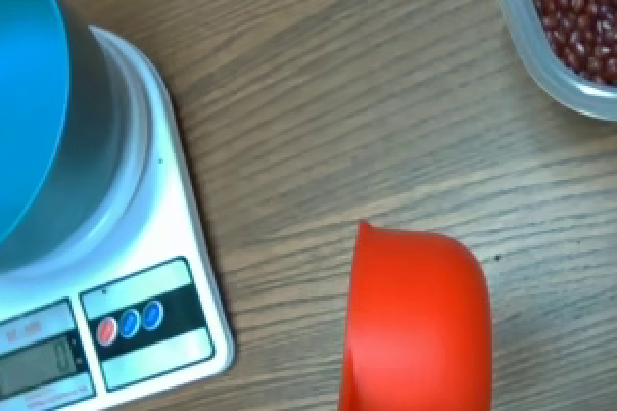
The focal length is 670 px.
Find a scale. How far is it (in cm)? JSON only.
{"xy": [97, 330], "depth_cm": 35.5}
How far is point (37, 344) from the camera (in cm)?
36.3
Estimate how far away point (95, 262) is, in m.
0.355
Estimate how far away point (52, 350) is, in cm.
36.1
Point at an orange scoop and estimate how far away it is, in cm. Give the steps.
Pixel: (415, 369)
Edge pixels: (343, 359), (492, 375)
Span in the image = sqrt((492 - 343)^2 + (375 - 359)^2) = 150 px
Actual span ≈ 3.0 cm
Depth = focal length * actual span / span in the image = 670 * 3.0 / 150 = 13.4 cm
